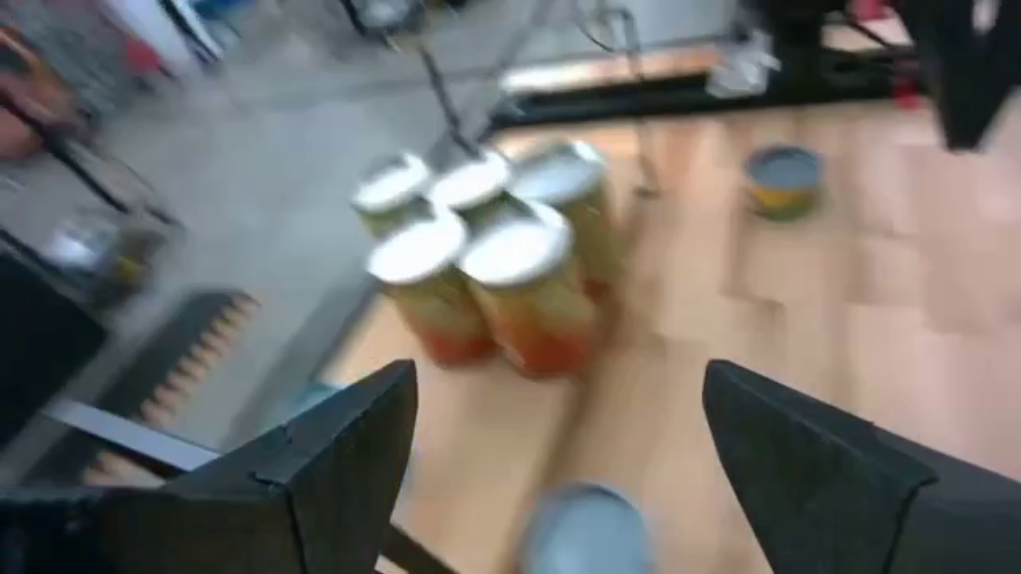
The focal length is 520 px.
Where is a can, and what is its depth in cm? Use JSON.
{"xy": [412, 262], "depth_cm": 32.1}
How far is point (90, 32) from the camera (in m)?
4.03
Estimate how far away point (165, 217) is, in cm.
284.5
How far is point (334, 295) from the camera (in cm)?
200.4
